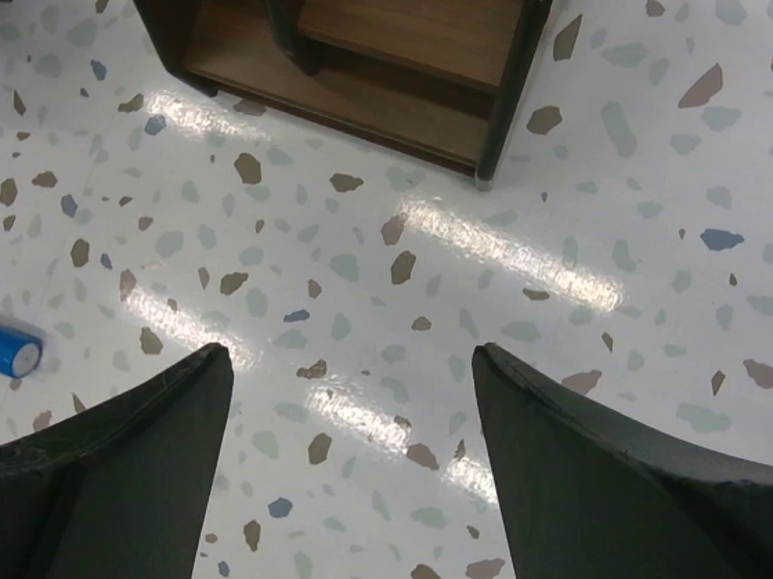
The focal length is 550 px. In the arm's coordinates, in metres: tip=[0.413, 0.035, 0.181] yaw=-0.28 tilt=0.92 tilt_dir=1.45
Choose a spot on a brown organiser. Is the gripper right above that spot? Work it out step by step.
Brown organiser: pixel (401, 47)
Spot straight below the gripper: (412, 326)
Offset right in the image ≈ 0.005 m (as if seen from straight overhead; perspective puts the point's pixel left of the landing spot)
Offset up in the image ≈ 0.121 m
Image right, in the arm's axes = (cos(yaw), sin(yaw)) = (cos(-0.28), sin(-0.28)) = (0.961, -0.276)
Image up, in the arm's axes = (-sin(yaw), cos(yaw)) = (0.276, 0.961)
Move = offset right × image right + offset up × image up = 0.005 × (0.961, -0.276) + 0.121 × (0.276, 0.961) = (0.038, 0.115) m
Goal = tip + move = (0.413, 0.035) + (0.038, 0.115) = (0.451, 0.150) m
Length of the move = √(0.038² + 0.115²) = 0.121 m
Lined up (within 0.02 m)? 0.121 ≥ 0.02, so no
